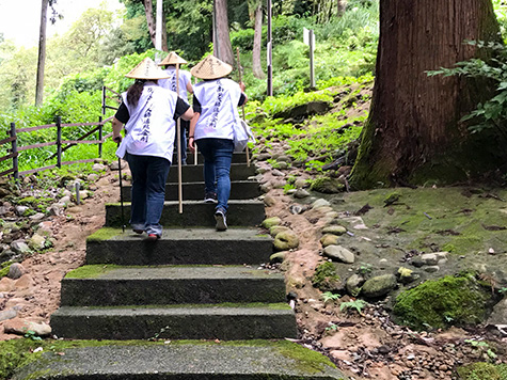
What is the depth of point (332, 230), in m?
5.160
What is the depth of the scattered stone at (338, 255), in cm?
475.0
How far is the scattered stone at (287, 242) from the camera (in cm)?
522.7
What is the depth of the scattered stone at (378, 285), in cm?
425.0
